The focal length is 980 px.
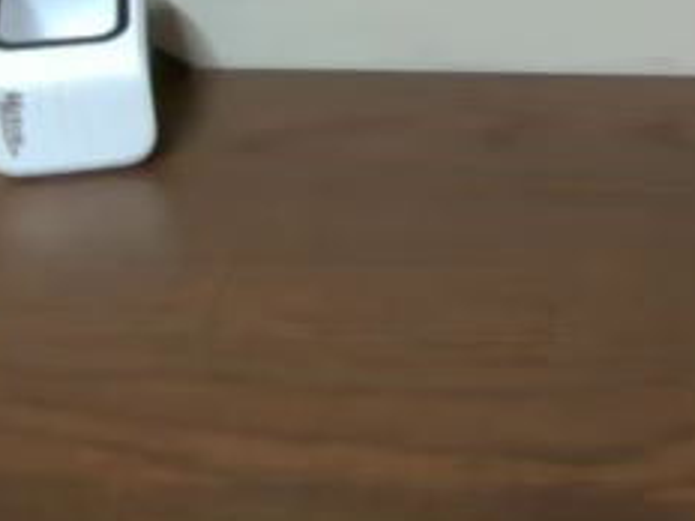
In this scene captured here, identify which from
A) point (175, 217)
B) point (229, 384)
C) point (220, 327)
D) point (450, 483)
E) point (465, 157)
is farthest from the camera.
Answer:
point (465, 157)

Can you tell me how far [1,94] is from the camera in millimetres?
477

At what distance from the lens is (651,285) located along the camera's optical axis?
0.401 meters

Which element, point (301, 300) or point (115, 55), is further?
point (115, 55)

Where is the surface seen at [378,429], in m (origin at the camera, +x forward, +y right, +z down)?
(0.345, 0.012, 0.059)

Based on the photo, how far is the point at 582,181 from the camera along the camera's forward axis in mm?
475

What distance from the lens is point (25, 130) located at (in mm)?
488

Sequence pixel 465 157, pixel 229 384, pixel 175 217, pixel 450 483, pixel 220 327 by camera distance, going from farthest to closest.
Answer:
1. pixel 465 157
2. pixel 175 217
3. pixel 220 327
4. pixel 229 384
5. pixel 450 483

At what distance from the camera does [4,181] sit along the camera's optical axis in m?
0.509

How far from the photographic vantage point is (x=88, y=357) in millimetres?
390

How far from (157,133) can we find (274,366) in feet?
0.580

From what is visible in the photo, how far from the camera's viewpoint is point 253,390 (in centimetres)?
36.6

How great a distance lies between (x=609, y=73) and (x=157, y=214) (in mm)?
284

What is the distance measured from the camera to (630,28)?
55.5cm

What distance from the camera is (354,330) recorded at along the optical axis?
0.390 metres

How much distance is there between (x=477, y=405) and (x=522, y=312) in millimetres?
58

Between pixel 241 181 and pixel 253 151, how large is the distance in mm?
33

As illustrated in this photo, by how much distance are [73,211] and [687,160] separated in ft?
1.009

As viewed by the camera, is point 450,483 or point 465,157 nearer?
point 450,483

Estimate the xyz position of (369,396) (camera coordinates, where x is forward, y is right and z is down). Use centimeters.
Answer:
(35.8, 0.9, 4.9)

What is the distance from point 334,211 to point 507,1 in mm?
186

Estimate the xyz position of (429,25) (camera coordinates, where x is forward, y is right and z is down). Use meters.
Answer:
(0.575, 0.050, -0.141)

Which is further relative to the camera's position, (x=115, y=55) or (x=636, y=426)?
(x=115, y=55)
